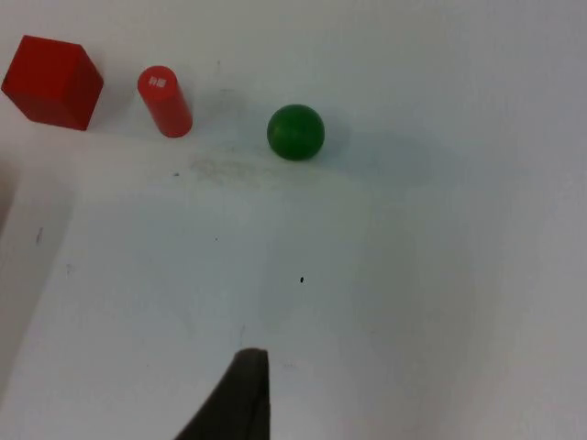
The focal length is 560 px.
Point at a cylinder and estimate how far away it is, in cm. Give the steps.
Location: (166, 102)
Edge pixels: (148, 108), (183, 94)
Size in pixels = √((183 - 148)² + (108 - 94)²) = 38 px
Actual size ≈ 2.7 cm
Depth = focal length · actual size / size in pixels = 560 · 2.7 / 38 = 39.8 cm
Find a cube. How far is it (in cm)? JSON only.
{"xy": [51, 82], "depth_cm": 41.6}
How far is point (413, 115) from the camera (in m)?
0.459
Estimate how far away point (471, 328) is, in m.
0.401
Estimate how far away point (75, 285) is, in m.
0.417
